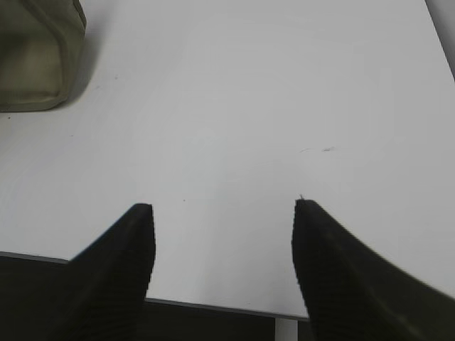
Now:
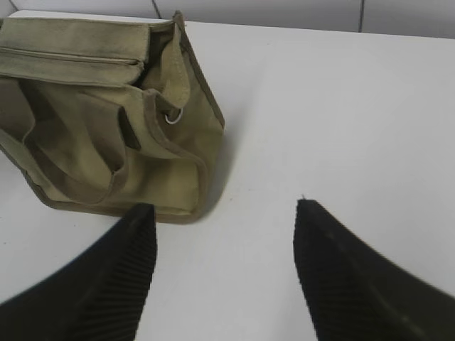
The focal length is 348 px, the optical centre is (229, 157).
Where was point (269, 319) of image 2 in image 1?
[140, 169]
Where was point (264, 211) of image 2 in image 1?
[131, 93]
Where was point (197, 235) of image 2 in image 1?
[64, 119]
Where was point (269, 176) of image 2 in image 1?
[133, 67]
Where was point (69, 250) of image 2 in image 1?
out of view
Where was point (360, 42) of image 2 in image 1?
out of view
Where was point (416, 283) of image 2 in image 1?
on the gripper
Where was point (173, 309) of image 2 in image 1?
[42, 180]
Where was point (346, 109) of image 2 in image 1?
[198, 15]
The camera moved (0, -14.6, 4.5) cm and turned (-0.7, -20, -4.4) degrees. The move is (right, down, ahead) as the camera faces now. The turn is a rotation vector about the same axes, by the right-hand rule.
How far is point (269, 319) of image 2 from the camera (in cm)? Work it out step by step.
In image 1: (140, 169)
Lens distortion: small
Without the rotation = (140, 169) rotated by (0.7, 20, 4.4) degrees = (263, 162)
Disparity in y = 162 − 319 = -157 px
Pixels from centre = 162 − 157 = 5 px
Depth = (focal length × move down − pixels from centre × move ahead) ÷ disparity = (348 × (-14.6) − 5 × 4.5) ÷ (-157) = (-5080.8 − 22.5) ÷ (-157) = -5103.3 ÷ (-157) = 32.5 cm
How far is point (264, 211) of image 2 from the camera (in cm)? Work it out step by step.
In image 1: (131, 93)
Lens distortion: small
Without the rotation = (131, 93) rotated by (0.7, 20, 4.4) degrees = (260, 88)
Disparity in y = 88 − 211 = -123 px
Pixels from centre = 88 − 157 = -69 px
Depth = (focal length × move down − pixels from centre × move ahead) ÷ disparity = (348 × (-14.6) − (-69) × 4.5) ÷ (-123) = (-5080.8 − (-310.5)) ÷ (-123) = -4770.3 ÷ (-123) = 38.8 cm
